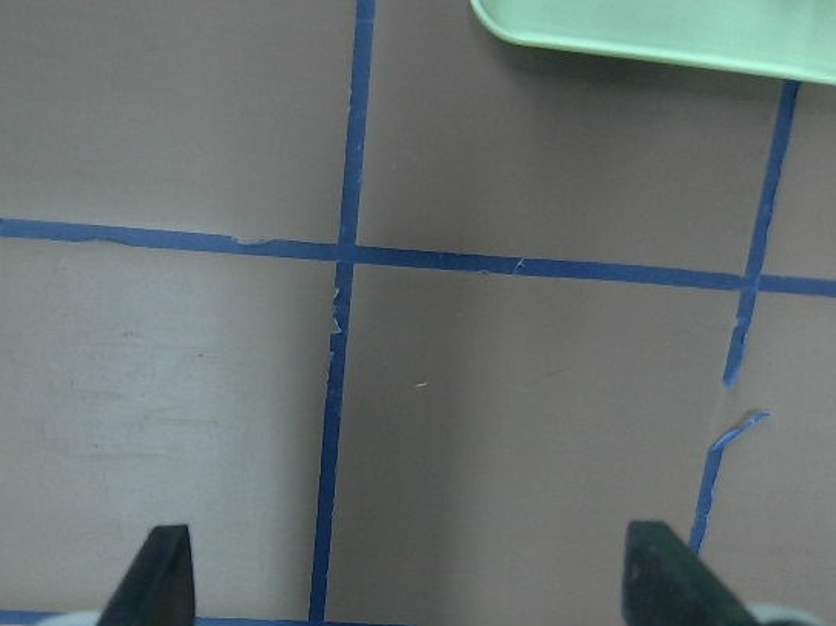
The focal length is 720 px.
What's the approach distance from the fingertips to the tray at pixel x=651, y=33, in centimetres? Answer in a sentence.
Projected onto the approach axis, the distance from the fingertips to the tray at pixel x=651, y=33 comes to 27.0 centimetres.
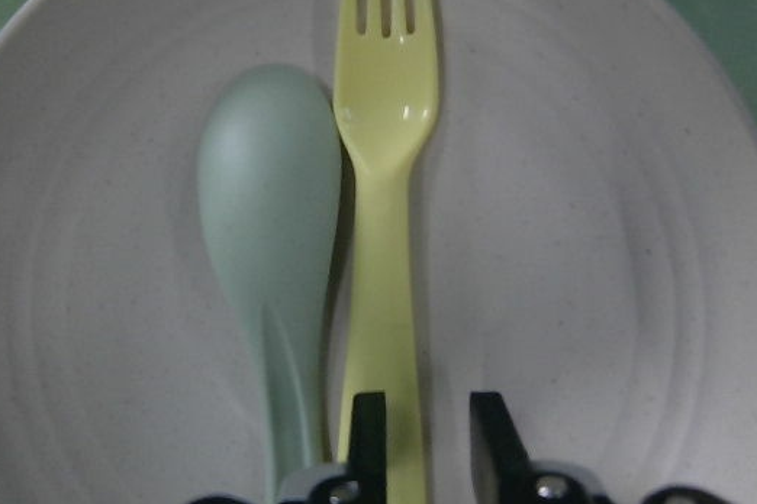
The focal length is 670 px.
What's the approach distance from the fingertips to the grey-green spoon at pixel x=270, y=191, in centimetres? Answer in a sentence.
Projected onto the approach axis, the distance from the fingertips to the grey-green spoon at pixel x=270, y=191 comes to 0.6 centimetres.
